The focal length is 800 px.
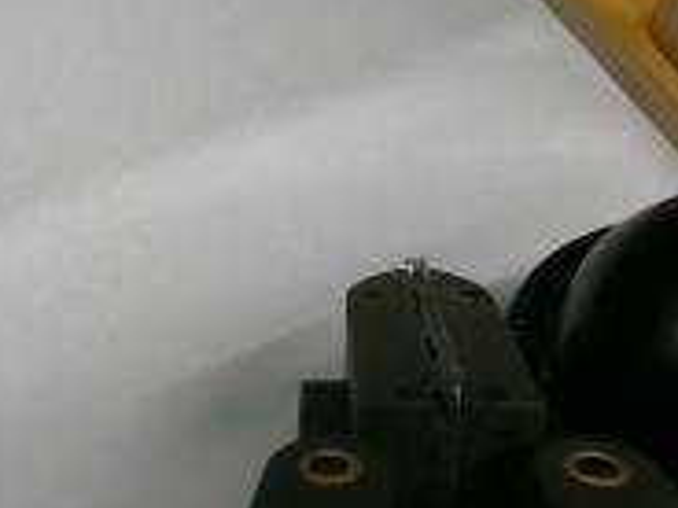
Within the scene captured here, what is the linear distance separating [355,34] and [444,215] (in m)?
0.050

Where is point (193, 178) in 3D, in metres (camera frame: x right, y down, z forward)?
(-0.029, -0.015, 0.161)

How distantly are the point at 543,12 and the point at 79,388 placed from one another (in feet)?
0.415

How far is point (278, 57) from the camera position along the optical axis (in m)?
0.176

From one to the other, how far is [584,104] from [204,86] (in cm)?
8.0

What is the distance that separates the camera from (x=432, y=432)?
3.07 inches

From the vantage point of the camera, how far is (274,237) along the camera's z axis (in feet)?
0.504

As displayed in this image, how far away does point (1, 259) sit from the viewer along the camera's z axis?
0.502ft

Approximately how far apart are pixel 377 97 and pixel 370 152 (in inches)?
0.57

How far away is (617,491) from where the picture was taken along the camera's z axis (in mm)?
67

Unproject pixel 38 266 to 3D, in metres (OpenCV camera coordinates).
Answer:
(-0.057, 0.003, 0.152)

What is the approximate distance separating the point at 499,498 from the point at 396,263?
7.6 centimetres

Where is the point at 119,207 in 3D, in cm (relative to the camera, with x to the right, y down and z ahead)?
(-4.3, -0.9, 15.8)

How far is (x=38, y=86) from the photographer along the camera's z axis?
0.572 feet

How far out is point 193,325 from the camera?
0.145 meters

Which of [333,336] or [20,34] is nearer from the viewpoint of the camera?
[333,336]

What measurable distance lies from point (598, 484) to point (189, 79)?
0.132 metres

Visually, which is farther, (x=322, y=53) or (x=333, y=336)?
(x=322, y=53)

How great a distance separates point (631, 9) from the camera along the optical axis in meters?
0.168

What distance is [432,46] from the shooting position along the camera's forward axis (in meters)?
0.177

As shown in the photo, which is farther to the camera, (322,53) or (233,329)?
(322,53)
